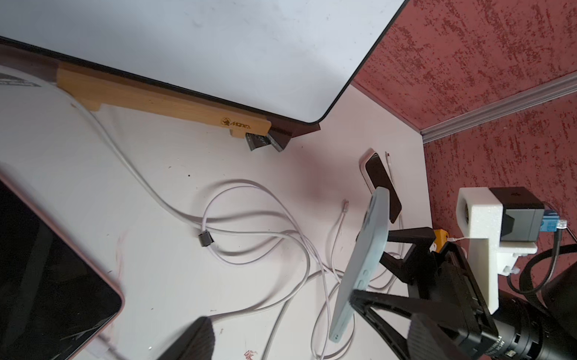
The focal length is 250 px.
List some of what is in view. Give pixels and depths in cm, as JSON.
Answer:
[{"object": "pink-cased phone", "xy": [28, 273], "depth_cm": 21.2}, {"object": "wooden stand", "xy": [166, 104], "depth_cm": 25.3}]

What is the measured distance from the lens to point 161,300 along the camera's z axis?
26.5cm

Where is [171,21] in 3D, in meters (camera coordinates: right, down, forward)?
(-0.096, -0.125, 0.221)

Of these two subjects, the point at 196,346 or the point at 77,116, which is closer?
the point at 196,346

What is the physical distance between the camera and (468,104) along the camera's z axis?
664mm

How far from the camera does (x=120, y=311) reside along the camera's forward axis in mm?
239

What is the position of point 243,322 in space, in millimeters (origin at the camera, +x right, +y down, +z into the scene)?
(-53, 164, 308)

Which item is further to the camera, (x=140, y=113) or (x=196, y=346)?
(x=140, y=113)

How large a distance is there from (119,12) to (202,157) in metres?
0.150

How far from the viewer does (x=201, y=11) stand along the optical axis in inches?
8.77

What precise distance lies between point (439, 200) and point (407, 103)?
0.303m

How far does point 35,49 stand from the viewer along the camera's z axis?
0.684 feet

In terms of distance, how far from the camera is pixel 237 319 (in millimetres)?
304

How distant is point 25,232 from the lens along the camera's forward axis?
0.215 meters

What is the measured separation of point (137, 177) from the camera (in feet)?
0.900

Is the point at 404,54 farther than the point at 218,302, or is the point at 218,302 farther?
the point at 404,54

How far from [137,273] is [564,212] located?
81.9cm

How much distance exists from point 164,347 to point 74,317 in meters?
0.082
